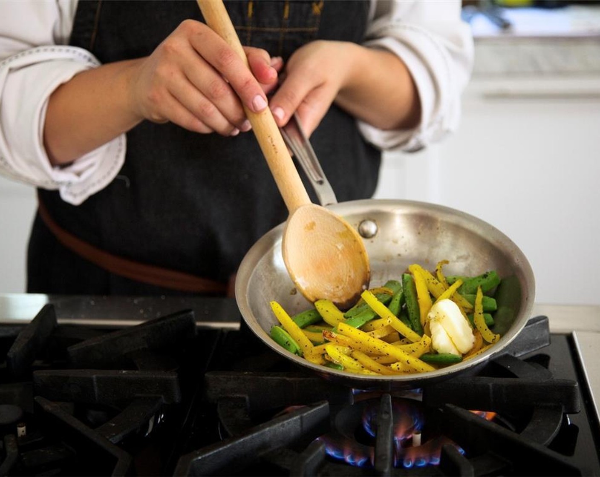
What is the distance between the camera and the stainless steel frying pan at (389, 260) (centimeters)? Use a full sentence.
The estimated depth of the stainless steel frying pan at (389, 260) from the camera is 92.1 centimeters.
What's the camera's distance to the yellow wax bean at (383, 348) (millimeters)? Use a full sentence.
The camera sees the yellow wax bean at (383, 348) at a depth of 790 millimeters.
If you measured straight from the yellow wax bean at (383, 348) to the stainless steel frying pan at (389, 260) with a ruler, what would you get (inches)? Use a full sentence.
A string stretched from the yellow wax bean at (383, 348) to the stainless steel frying pan at (389, 260) would measure 5.6 inches.
